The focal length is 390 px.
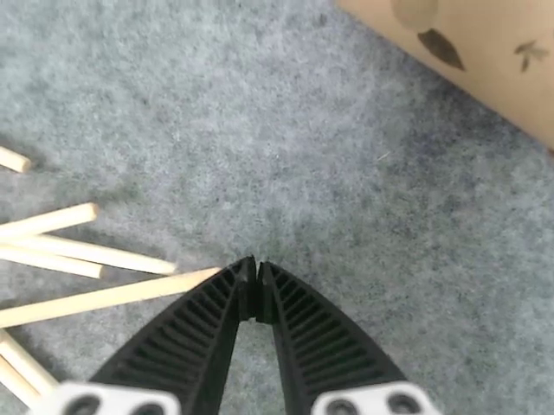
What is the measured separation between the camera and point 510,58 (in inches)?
3.57

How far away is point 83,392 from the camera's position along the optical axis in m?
0.07

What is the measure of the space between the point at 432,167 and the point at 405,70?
3.6cm

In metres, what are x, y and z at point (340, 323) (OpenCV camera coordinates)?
(0.014, 0.029, 0.097)

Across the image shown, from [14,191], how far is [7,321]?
45mm

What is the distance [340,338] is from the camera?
0.304 ft

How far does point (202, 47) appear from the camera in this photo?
0.14m

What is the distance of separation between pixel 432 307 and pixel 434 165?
4.9 centimetres

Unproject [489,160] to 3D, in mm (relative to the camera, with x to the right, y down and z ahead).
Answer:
(71, -16, 136)

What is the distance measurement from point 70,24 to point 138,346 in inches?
4.89

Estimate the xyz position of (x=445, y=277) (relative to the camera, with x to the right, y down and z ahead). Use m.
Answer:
(0.055, 0.024, 0.133)

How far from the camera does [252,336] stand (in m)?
0.13

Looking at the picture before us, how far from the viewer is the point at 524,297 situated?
0.13 m

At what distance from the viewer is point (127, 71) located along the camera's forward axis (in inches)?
5.67

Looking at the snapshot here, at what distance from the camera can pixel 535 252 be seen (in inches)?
5.23

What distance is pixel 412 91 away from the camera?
0.457ft

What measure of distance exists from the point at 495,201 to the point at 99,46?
152 mm

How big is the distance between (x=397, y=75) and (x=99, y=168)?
0.368ft
